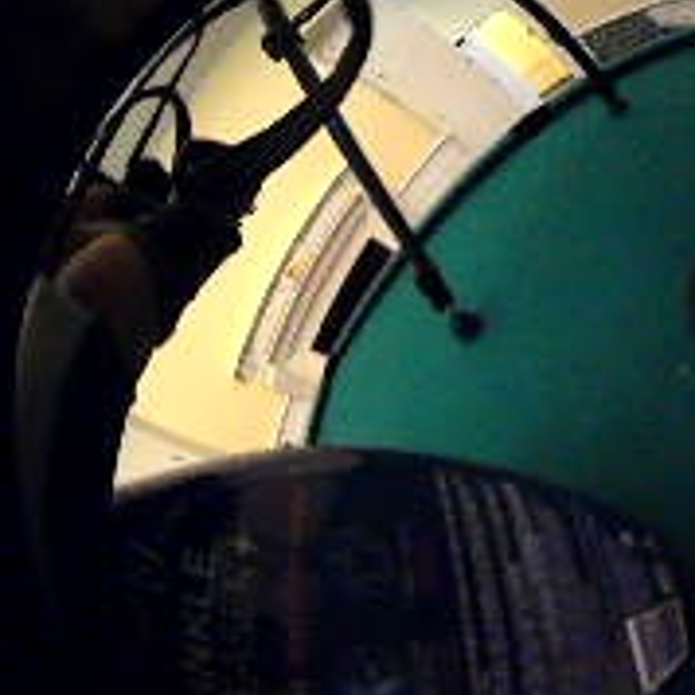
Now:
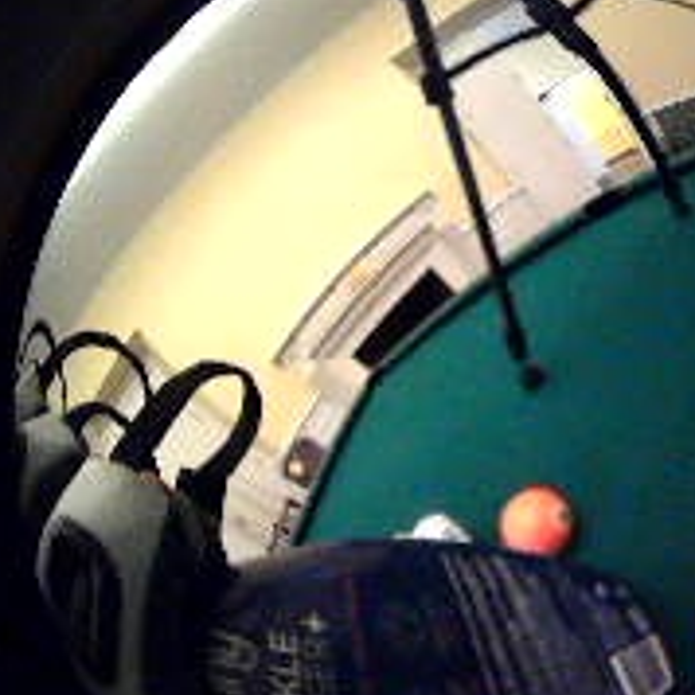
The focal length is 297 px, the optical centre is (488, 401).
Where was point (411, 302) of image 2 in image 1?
[356, 276]
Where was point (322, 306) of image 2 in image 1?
[269, 307]
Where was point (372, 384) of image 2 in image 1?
[330, 373]
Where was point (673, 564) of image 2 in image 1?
[676, 528]
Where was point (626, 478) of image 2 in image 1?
[600, 422]
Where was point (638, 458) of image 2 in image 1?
[610, 395]
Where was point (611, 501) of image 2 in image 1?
[585, 455]
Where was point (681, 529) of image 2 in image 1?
[679, 481]
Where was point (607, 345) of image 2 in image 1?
[554, 266]
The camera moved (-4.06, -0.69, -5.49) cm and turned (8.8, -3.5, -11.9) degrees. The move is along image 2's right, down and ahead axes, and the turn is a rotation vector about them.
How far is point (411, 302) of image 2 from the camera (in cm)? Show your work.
In image 1: (356, 276)
Lens distortion: too large to triangulate
Depth ≈ 211.9 cm
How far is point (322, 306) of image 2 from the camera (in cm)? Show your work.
In image 1: (269, 307)
Lens distortion: too large to triangulate
Depth ≈ 218.9 cm
